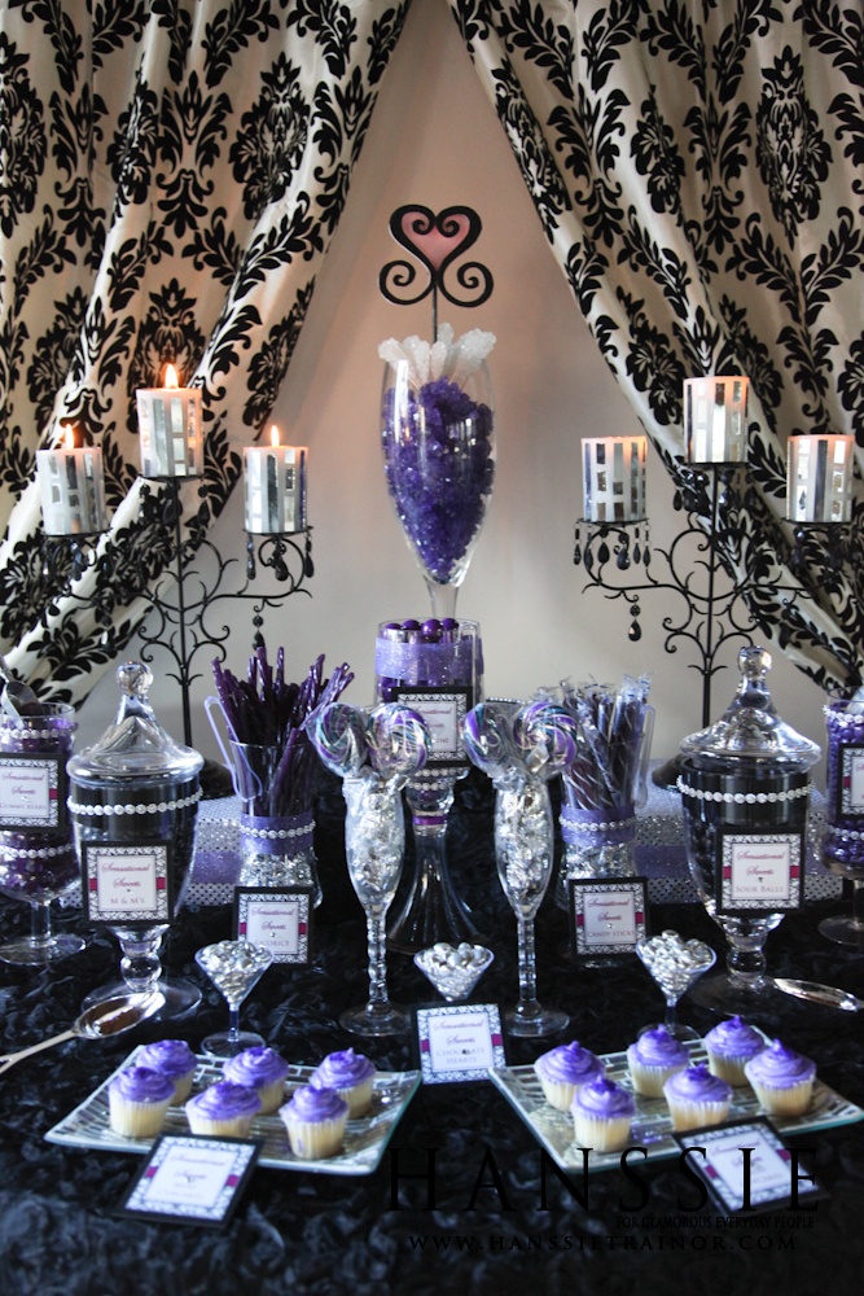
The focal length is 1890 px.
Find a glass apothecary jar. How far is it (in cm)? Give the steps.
Position in the image: (745, 828)
Opposite edges: (737, 1010), (753, 647)
Apparent span = √((753 - 737)² + (1010 - 647)²) = 363 px
Physical span ≈ 39.2 cm
Depth = focal length × physical span / apparent span = 1890 × 39.2 / 363 = 204.1 cm
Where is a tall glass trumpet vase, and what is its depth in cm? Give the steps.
Position in the image: (443, 703)
Opposite edges: (430, 620), (433, 944)
Apparent span = √((433 - 430)² + (944 - 620)²) = 324 px
Physical span ≈ 37.4 cm
Depth = focal length × physical span / apparent span = 1890 × 37.4 / 324 = 218.2 cm
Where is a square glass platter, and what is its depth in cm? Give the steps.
Position in the image: (263, 1126)
Opposite edges: (53, 1126), (398, 1121)
Apparent span = √((398 - 53)² + (1126 - 1121)²) = 345 px
Physical span ≈ 32.4 cm
Depth = focal length × physical span / apparent span = 1890 × 32.4 / 345 = 177.5 cm
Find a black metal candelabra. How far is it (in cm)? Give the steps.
Position in the image: (701, 570)
Opposite edges: (587, 589), (843, 539)
Apparent span = √((843 - 587)² + (589 - 539)²) = 261 px
Physical span ≈ 35.1 cm
Depth = focal length × physical span / apparent span = 1890 × 35.1 / 261 = 254.2 cm
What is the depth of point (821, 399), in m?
2.53
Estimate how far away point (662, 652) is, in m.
2.71
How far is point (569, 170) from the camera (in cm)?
248.7
